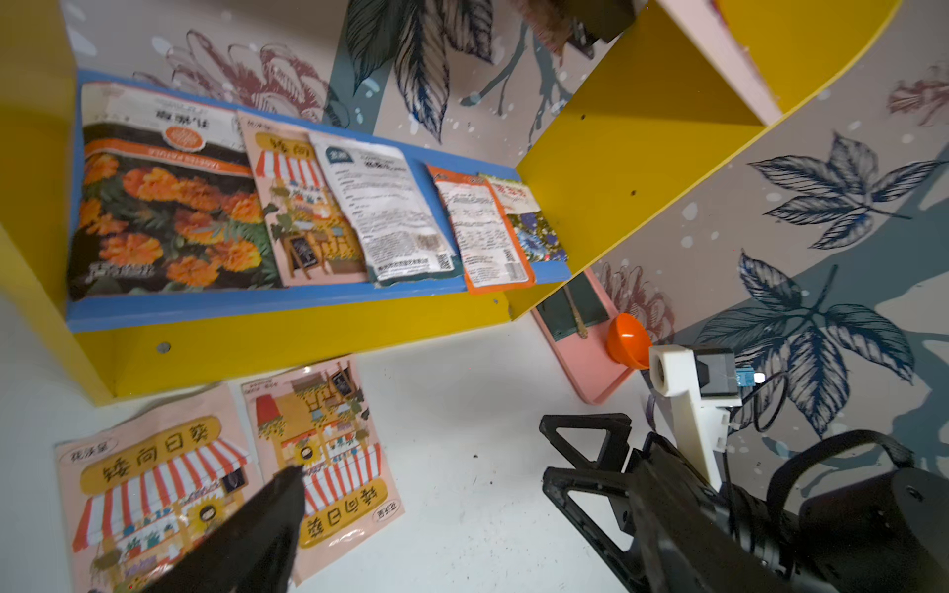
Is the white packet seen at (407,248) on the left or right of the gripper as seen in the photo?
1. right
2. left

2

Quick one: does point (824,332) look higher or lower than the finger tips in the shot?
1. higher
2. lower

1

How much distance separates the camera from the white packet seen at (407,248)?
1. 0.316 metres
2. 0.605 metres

1

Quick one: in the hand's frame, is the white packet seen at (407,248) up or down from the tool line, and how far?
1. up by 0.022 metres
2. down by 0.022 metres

2

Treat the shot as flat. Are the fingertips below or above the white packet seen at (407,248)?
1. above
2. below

2

